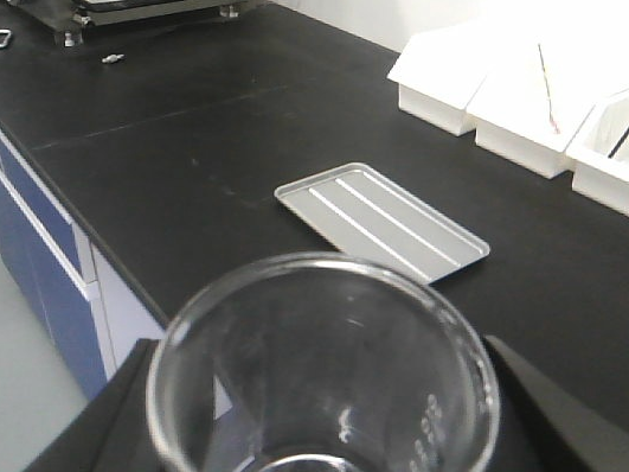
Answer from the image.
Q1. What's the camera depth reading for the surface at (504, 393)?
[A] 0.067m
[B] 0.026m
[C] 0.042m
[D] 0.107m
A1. [D]

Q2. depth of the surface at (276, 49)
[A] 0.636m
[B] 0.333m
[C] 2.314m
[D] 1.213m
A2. [D]

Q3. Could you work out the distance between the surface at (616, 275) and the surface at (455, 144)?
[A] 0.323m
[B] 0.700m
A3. [A]

